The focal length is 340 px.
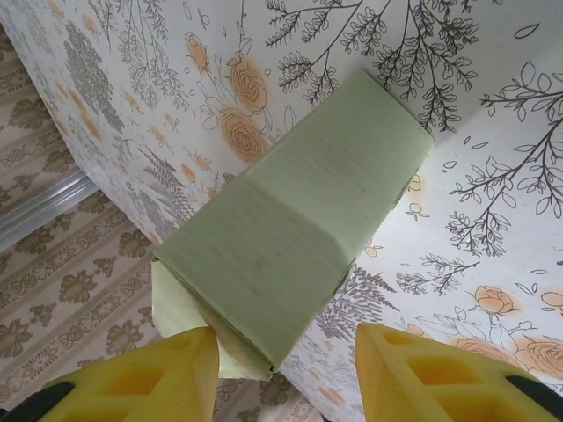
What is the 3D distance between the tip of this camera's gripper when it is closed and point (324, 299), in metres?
0.016

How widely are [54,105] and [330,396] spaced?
0.591m

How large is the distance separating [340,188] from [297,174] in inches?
0.55

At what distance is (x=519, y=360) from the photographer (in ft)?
0.569

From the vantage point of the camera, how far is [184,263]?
0.081 m

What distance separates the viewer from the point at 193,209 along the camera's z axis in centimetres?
37.0

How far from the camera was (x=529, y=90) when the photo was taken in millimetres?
98

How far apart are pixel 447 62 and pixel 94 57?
298mm

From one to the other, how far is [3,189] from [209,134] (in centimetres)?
60.7

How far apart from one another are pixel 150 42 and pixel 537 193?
225 mm

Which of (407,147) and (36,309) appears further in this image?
(36,309)

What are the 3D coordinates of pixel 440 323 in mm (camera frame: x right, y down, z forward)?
(91, 66, 199)

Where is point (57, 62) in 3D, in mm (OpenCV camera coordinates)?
(-249, -163, 373)

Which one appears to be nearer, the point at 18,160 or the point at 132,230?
the point at 18,160

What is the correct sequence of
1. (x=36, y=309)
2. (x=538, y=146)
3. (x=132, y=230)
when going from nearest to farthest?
(x=538, y=146), (x=36, y=309), (x=132, y=230)

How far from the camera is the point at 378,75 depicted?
12.7 cm

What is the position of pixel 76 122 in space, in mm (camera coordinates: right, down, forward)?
(-292, -124, 480)

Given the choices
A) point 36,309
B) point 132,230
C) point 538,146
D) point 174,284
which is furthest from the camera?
point 132,230

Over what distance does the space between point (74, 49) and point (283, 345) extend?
1.161 ft

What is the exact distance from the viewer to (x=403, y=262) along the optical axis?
0.614ft

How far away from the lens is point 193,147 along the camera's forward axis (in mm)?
275

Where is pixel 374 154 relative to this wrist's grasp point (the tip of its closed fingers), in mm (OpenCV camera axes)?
(28, -54, 19)

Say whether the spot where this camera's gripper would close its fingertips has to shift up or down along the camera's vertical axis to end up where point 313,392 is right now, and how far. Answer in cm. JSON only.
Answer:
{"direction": "down", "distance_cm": 26.0}

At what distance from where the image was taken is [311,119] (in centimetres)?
10.9

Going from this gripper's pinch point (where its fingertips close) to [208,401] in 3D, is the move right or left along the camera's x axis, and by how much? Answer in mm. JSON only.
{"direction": "left", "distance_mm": 20}

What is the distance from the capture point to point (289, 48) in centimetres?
14.7
